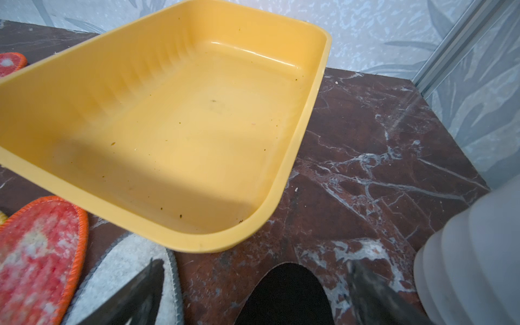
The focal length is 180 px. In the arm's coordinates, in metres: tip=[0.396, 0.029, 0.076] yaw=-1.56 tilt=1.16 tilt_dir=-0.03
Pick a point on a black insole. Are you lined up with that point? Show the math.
Black insole: pixel (288, 298)
Where the gripper would land if it went straight down: (247, 287)
Error right in the picture ≈ 0.030 m
Error up in the picture ≈ -0.007 m
Picture right, in the arm's axes = (cos(yaw), sin(yaw)) = (cos(-1.56), sin(-1.56)) = (0.011, -1.000)
Picture up, in the arm's axes = (-sin(yaw), cos(yaw)) = (1.000, 0.011)
Move = error right * picture right + error up * picture up = 0.030 * (0.011, -1.000) + (-0.007) * (1.000, 0.011) = (-0.007, -0.030) m
Goal = tip + move = (0.396, 0.029) + (-0.007, -0.030) = (0.389, -0.001) m
Length of the move = sqrt((-0.007)^2 + (-0.030)^2) = 0.031 m
Lined up (within 0.02 m)? 0.031 >= 0.02, so no
